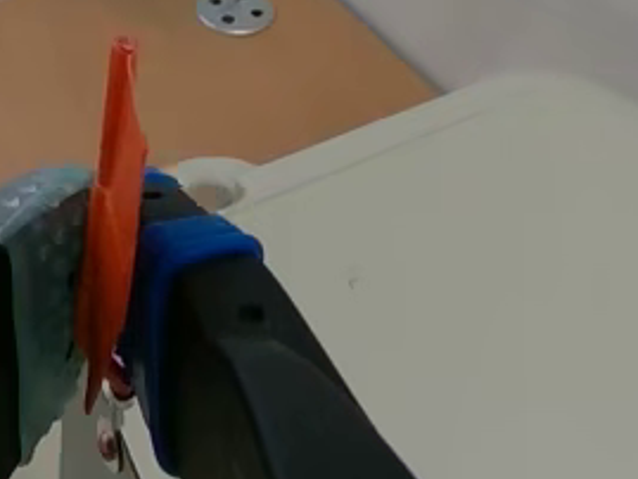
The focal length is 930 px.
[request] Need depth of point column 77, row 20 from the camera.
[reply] 84.6 centimeters
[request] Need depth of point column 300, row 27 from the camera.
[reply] 88.8 centimeters
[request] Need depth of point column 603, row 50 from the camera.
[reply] 70.5 centimeters
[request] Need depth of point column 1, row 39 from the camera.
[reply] 81.3 centimeters
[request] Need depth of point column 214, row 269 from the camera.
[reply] 10.1 centimeters
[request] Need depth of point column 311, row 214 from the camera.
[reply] 44.4 centimeters
